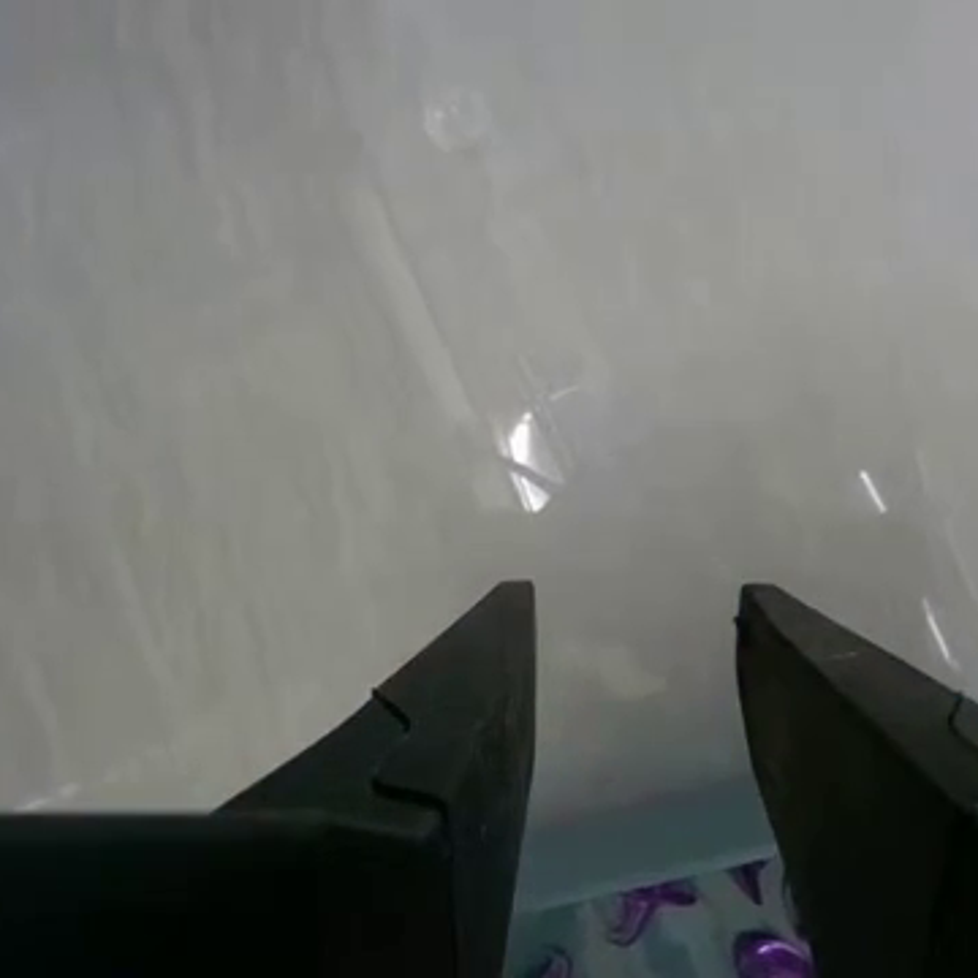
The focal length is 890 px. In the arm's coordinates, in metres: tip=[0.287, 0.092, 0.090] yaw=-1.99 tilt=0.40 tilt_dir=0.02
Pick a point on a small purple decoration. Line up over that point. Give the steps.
Small purple decoration: at (642, 900)
Spot straight below the gripper: (697, 567)
Error right in the picture ≈ -0.013 m
Error up in the picture ≈ -0.076 m
Picture right, in the arm's axes = (cos(yaw), sin(yaw)) = (cos(-1.99), sin(-1.99)) = (-0.407, -0.913)
Picture up, in the arm's axes = (-sin(yaw), cos(yaw)) = (0.913, -0.407)
Move = error right × picture right + error up × picture up = -0.013 × (-0.407, -0.913) + (-0.076) × (0.913, -0.407) = (-0.064, 0.043) m
New position = tip + move = (0.287, 0.092) + (-0.064, 0.043) = (0.223, 0.135) m
Length of the move = √((-0.064)² + 0.043²) = 0.077 m
Lined up before moving (within 0.02 m)? 0.077 ≥ 0.02, so no
